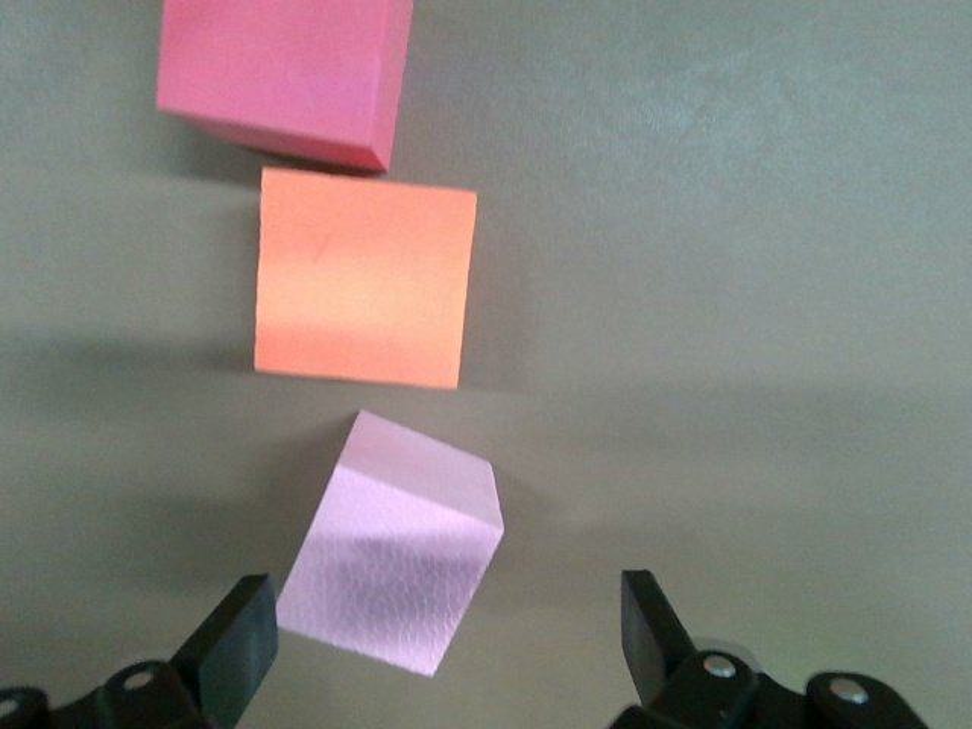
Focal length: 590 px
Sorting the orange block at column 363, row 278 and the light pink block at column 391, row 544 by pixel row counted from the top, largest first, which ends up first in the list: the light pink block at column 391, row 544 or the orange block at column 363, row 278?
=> The light pink block
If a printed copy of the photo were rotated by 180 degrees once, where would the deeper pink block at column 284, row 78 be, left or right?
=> Right
